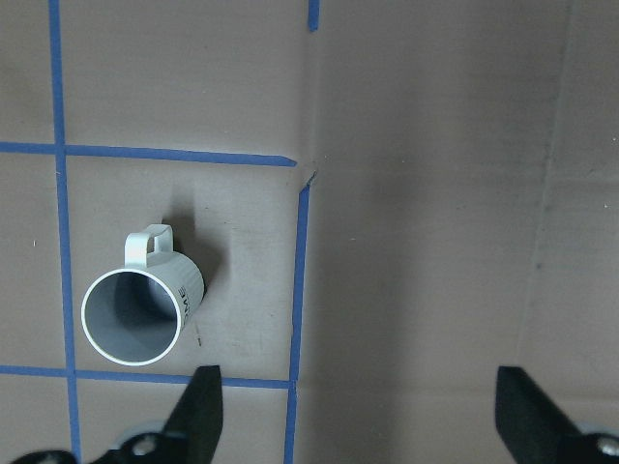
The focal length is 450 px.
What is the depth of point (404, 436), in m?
0.500
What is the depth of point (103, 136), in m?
0.434
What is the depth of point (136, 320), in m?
0.439
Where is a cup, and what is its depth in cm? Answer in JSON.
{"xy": [138, 306], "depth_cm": 45.4}
